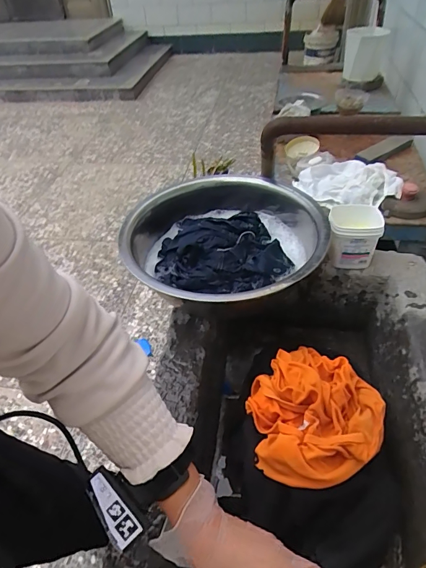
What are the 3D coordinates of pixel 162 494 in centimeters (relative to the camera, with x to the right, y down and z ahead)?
(-4.5, 18.8, 34.2)

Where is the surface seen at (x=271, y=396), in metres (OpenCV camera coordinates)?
(0.083, 0.161, 0.543)

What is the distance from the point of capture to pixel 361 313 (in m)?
0.814

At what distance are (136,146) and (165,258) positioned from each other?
7.477 feet

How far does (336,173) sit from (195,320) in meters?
0.614

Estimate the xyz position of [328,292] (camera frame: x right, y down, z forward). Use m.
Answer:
(0.240, 0.017, 0.793)

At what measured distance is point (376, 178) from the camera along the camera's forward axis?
0.973 m

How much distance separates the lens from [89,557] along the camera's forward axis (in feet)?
3.434

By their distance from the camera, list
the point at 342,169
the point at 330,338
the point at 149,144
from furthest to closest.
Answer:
the point at 149,144, the point at 342,169, the point at 330,338

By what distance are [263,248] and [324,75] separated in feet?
4.648

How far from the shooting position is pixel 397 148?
1136 millimetres

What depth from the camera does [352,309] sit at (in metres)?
0.816

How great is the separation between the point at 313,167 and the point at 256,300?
0.635m

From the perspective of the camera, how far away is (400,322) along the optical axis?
68.5cm

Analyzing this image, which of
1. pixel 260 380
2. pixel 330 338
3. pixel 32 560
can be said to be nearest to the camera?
pixel 260 380

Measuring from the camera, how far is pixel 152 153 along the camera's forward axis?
2.694m

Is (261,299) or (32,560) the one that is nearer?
(261,299)

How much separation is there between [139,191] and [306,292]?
6.022ft

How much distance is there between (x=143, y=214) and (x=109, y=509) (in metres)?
0.484

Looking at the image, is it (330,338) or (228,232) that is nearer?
(228,232)

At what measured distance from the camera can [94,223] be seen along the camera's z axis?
219.7 cm

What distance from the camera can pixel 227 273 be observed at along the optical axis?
68.8cm

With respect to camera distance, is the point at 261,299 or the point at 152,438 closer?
the point at 152,438
